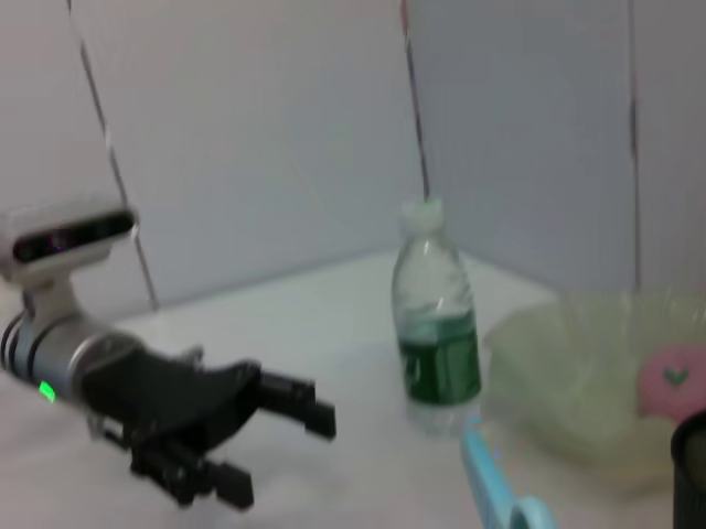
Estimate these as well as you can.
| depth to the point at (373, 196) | 0.93 m |
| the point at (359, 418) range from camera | 0.54 m |
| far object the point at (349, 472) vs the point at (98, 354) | The point at (349, 472) |
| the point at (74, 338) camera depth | 0.40 m |
